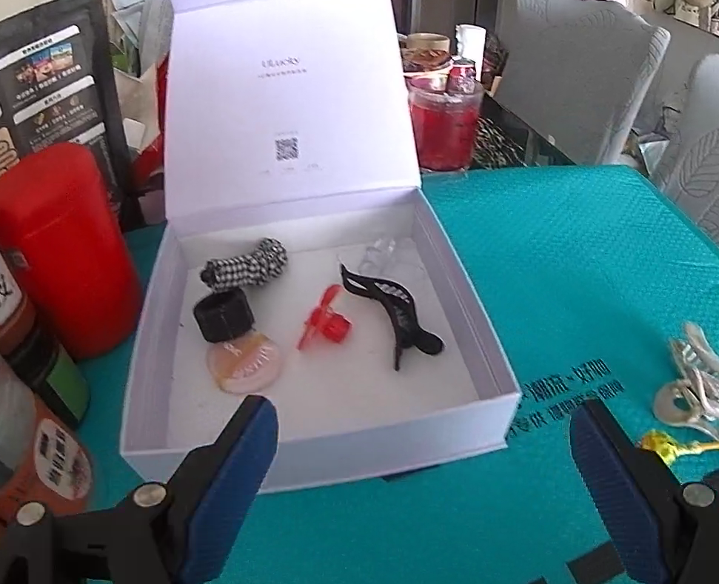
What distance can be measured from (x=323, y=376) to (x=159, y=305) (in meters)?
0.13

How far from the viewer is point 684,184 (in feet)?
1.69

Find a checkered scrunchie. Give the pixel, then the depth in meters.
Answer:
(246, 262), 0.346 meters

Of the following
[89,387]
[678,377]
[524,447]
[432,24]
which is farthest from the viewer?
[432,24]

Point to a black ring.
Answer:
[223,316]

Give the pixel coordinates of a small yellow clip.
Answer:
[666,443]

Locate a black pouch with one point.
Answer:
[18, 90]

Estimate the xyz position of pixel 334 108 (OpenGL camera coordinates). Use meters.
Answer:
(-0.025, 0.162, -0.379)

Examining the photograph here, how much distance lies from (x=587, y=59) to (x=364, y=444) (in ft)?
2.85

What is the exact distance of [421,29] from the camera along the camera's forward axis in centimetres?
333.1

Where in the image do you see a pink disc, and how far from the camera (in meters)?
(244, 366), 0.304 meters

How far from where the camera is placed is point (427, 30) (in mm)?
3252

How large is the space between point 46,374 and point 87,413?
5.3cm

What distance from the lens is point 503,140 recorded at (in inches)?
23.82

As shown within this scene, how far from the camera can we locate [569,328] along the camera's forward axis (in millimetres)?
331

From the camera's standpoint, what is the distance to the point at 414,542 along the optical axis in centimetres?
22.5

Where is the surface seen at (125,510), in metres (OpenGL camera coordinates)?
(-0.047, -0.042, -0.073)

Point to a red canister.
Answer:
[59,249]

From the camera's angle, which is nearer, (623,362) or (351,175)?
(623,362)

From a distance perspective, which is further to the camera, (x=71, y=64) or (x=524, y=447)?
(x=71, y=64)

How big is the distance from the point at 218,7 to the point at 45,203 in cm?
26.8

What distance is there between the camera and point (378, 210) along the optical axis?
0.40 meters

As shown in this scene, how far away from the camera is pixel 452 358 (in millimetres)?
315
